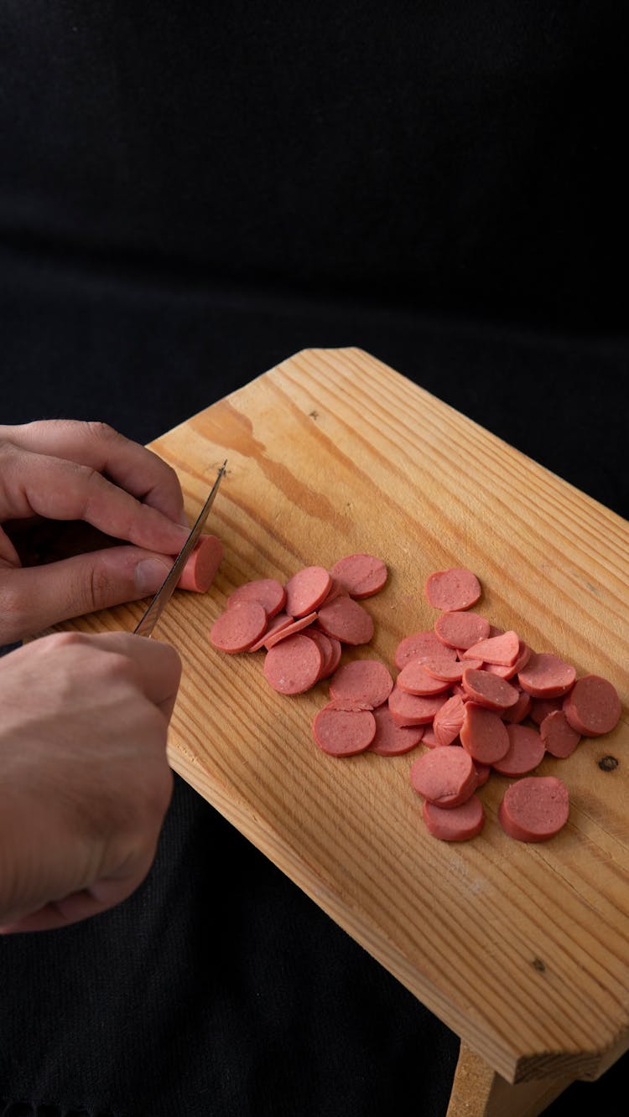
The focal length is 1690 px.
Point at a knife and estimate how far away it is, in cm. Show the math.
Location: (175, 566)
Endpoints: (142, 633), (225, 462)
Size in pixels = √((225 − 142)² + (633 − 462)²) = 190 px
Physical size ≈ 7.5 cm
Depth = focal length × physical size / size in pixels = 1690 × 7.5 / 190 = 66.7 cm
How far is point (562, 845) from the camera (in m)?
0.61
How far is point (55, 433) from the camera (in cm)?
70.2
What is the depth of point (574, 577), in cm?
69.2
